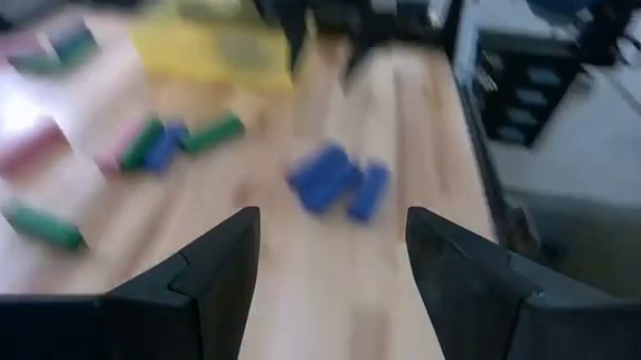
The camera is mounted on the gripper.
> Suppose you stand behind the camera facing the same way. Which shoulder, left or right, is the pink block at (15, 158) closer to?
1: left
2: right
1
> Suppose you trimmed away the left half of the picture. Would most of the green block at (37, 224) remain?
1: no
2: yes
1
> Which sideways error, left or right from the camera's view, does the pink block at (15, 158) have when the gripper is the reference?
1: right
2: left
2
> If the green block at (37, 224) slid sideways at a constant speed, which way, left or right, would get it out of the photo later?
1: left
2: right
2
